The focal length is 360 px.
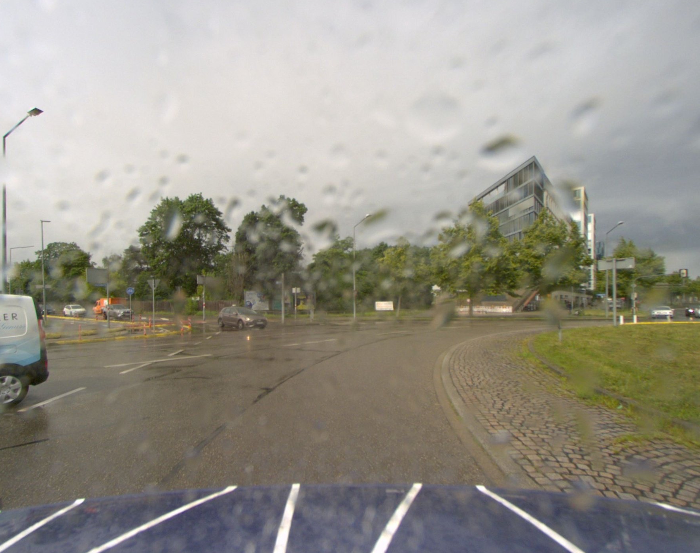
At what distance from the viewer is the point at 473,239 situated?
1672 inches

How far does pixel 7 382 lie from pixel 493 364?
31.9ft

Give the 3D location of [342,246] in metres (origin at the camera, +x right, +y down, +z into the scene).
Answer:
(-2.12, -6.06, 75.40)

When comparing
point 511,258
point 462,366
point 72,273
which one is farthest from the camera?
point 72,273

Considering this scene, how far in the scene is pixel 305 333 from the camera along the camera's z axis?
19.3 m

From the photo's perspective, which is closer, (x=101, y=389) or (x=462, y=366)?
(x=101, y=389)

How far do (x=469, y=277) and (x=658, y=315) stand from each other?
26.7 meters

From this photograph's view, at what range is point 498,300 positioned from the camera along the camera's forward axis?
69353 mm

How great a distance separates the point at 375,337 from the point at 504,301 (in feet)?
189

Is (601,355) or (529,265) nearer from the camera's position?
(601,355)

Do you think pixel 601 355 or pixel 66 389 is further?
pixel 601 355

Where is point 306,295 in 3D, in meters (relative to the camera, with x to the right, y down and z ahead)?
(-6.75, 2.81, 52.26)

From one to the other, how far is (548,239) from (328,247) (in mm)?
42057

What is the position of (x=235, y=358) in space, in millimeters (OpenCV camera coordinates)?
(-3542, 2482, 10430)

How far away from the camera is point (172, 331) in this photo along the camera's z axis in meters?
21.4

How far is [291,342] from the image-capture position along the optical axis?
1467cm

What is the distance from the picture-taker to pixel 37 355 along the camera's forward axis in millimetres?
5033

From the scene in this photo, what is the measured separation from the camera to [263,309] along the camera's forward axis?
4598 cm

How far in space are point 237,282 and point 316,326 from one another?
2247 centimetres

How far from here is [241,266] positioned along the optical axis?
45224 mm

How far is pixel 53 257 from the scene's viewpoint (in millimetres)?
70161

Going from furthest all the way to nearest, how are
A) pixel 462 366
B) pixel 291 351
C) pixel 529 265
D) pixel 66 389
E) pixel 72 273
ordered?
pixel 72 273 → pixel 529 265 → pixel 291 351 → pixel 462 366 → pixel 66 389

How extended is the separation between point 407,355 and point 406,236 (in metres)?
30.3
